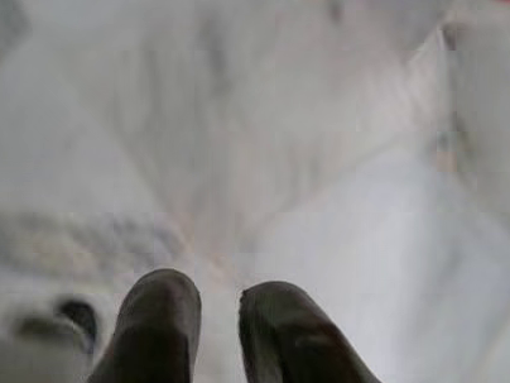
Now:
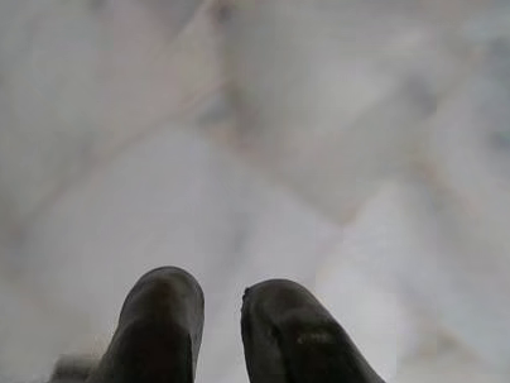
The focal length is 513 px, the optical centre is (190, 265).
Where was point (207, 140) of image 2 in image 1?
[429, 169]
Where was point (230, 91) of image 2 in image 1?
[454, 120]
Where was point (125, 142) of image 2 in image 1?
[351, 163]
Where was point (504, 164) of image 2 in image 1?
out of view
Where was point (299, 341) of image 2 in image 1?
on the gripper
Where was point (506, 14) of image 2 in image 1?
out of view
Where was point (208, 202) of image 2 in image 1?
[424, 231]
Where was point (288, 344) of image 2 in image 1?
on the gripper
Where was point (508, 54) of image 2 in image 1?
out of view
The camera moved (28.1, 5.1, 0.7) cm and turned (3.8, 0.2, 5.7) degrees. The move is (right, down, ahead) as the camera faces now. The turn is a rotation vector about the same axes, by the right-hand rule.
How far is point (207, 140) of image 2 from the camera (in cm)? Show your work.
In image 1: (429, 169)
Lens distortion: small
Without the rotation = (429, 169) rotated by (-3.8, -0.2, -5.7) degrees = (415, 181)
Shift in x = 415 - 207 = 208 px
Pixels from centre = 415 - 190 = 225 px
Depth = (focal length · move right - pixels from centre · move ahead) / shift = (513 · 28.1 - 225 · 0.7) / 208 = (14415.3 - 157.5) / 208 = 14257.8 / 208 = 68.5 cm
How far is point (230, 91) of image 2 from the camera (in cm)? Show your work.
In image 1: (454, 120)
Lens distortion: small
Without the rotation = (454, 120) rotated by (-3.8, -0.2, -5.7) degrees = (433, 132)
Shift in x = 433 - 230 = 203 px
Pixels from centre = 433 - 190 = 243 px
Depth = (focal length · move right - pixels from centre · move ahead) / shift = (513 · 28.1 - 243 · 0.7) / 203 = (14415.3 - 170.1) / 203 = 14245.2 / 203 = 70.2 cm
